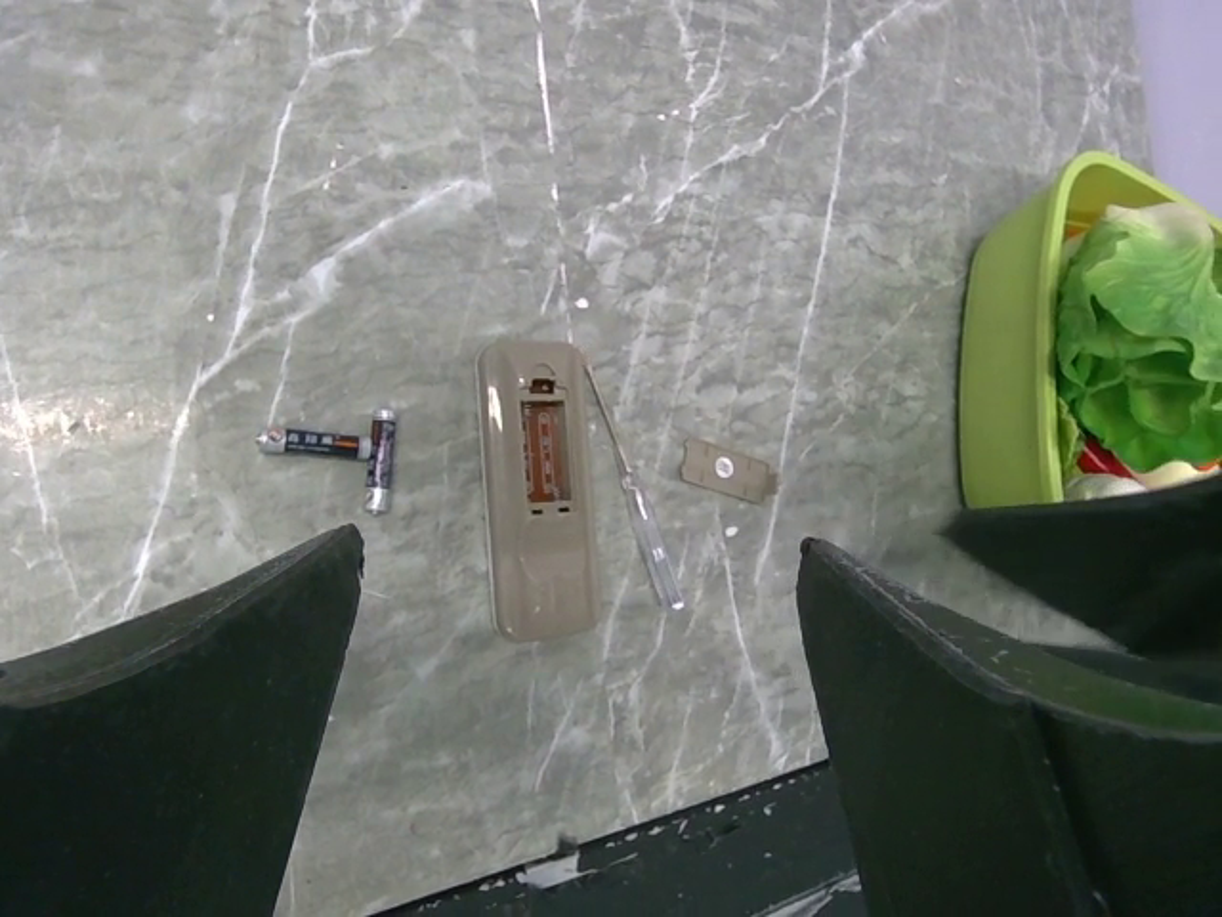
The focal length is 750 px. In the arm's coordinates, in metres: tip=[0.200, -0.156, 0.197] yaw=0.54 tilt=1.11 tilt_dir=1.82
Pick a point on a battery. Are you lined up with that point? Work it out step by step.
Battery: at (379, 469)
Where the gripper would land if lowered straight down: (371, 560)
Offset right in the picture ~ -0.001 m
Offset up in the picture ~ 0.038 m
Picture right, in the arm's axes = (cos(yaw), sin(yaw)) = (cos(0.54), sin(0.54)) = (0.858, 0.514)
Picture up, in the arm's axes = (-sin(yaw), cos(yaw)) = (-0.514, 0.858)
Move = offset right * picture right + offset up * picture up = -0.001 * (0.858, 0.514) + 0.038 * (-0.514, 0.858) = (-0.020, 0.032) m
Target = tip + move = (0.200, -0.156) + (-0.020, 0.032) = (0.180, -0.124) m
Distance to move = sqrt((-0.020)**2 + 0.032**2) = 0.038 m
Lined up (within 0.02 m)? 0.038 >= 0.02, so no
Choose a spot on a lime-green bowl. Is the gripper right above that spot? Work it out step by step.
Lime-green bowl: at (1007, 373)
Where the gripper would land if lowered straight down: (371, 560)
Offset right in the picture ~ 0.353 m
Offset up in the picture ~ 0.117 m
Picture right, in the arm's axes = (cos(yaw), sin(yaw)) = (cos(0.54), sin(0.54)) = (0.858, 0.514)
Picture up, in the arm's axes = (-sin(yaw), cos(yaw)) = (-0.514, 0.858)
Move = offset right * picture right + offset up * picture up = 0.353 * (0.858, 0.514) + 0.117 * (-0.514, 0.858) = (0.243, 0.282) m
Target = tip + move = (0.200, -0.156) + (0.243, 0.282) = (0.443, 0.126) m
Distance to move = sqrt(0.243**2 + 0.282**2) = 0.372 m
Lined up (within 0.02 m)? 0.372 >= 0.02, so no
